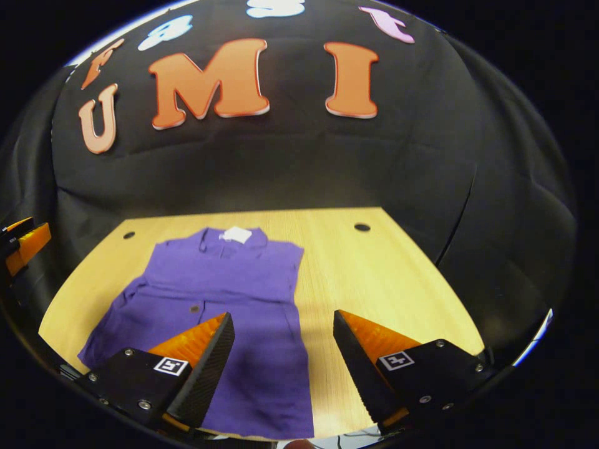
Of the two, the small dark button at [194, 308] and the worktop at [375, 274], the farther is the worktop.
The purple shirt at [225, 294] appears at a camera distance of 32.3 cm.
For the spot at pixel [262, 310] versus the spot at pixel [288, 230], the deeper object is the spot at pixel [288, 230].
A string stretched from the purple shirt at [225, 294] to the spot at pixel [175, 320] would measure 11.1 cm.
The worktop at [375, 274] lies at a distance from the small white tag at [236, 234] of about 39.3 cm.
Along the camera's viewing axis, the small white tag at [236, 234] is 55.8 cm out.
